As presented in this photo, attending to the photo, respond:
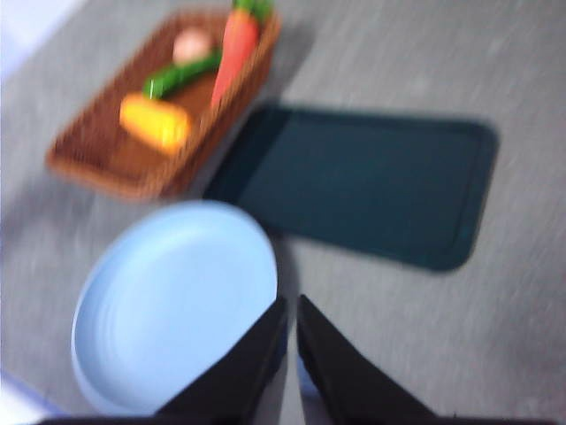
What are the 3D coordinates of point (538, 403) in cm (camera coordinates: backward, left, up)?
(-25.6, -16.0, -12.4)

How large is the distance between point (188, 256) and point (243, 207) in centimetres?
7.4

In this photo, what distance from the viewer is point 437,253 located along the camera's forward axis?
1.055 feet

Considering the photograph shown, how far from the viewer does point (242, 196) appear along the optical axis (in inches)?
16.51

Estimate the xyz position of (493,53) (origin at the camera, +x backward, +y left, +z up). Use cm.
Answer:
(-41.4, -21.1, 16.3)

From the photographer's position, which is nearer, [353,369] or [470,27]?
[353,369]

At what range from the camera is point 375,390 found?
0.072m

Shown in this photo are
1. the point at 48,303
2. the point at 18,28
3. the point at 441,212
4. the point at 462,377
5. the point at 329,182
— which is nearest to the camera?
the point at 462,377

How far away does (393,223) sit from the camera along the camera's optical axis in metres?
0.348

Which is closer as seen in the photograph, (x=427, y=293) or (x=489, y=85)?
(x=427, y=293)

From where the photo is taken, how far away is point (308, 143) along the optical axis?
0.425m

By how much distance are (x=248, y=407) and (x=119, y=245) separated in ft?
1.241

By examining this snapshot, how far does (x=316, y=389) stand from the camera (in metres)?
0.083

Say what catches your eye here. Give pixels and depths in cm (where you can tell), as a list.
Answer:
- flat black tray [362,181]: 38.0 cm
- basket [97,169]
- plate [177,292]: 38.7 cm
- corn [155,122]: 46.0 cm

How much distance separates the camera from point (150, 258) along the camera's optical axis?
41.5 centimetres

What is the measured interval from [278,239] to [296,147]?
0.355 ft

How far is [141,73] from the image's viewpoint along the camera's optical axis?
1.719 feet

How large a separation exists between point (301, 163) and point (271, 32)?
15.8 cm
